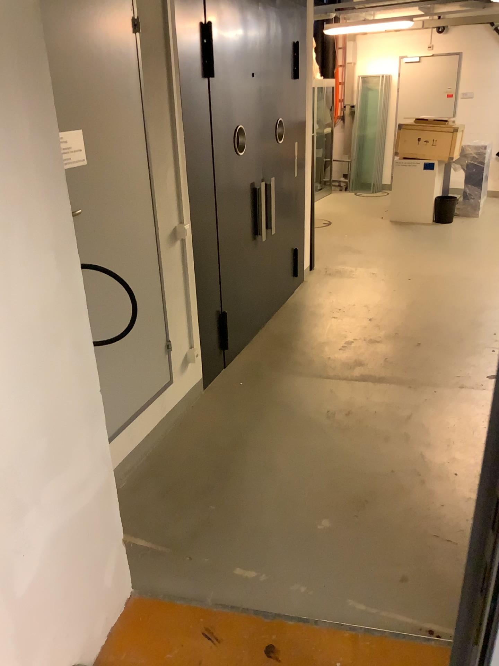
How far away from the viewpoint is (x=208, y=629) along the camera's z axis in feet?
6.11

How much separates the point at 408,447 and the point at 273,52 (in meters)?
3.27

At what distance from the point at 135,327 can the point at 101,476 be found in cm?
110

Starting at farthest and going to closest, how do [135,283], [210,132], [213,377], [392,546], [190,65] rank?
[213,377] > [210,132] > [190,65] > [135,283] > [392,546]

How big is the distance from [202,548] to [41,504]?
115 cm

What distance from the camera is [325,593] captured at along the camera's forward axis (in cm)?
218

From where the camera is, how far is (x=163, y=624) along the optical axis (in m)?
1.90

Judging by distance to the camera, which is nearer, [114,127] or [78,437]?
[78,437]

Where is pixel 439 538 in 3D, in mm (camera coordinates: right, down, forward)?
(846, 942, 2451)

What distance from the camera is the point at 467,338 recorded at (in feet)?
14.4

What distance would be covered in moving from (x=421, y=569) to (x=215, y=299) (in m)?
2.11

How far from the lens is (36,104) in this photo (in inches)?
51.6

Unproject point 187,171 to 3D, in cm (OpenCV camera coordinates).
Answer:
(-35, -87, 312)

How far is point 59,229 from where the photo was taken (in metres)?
1.47

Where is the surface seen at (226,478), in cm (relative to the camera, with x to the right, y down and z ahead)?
(-12, 80, 288)

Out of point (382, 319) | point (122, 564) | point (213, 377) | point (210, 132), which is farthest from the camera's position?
point (382, 319)

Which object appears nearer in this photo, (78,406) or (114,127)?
(78,406)

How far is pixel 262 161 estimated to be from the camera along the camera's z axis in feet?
14.5

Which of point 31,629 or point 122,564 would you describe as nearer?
point 31,629

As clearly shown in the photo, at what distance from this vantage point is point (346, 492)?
275 centimetres

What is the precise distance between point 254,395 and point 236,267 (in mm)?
973

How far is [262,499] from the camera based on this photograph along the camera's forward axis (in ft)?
8.91

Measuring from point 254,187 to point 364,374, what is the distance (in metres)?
1.66
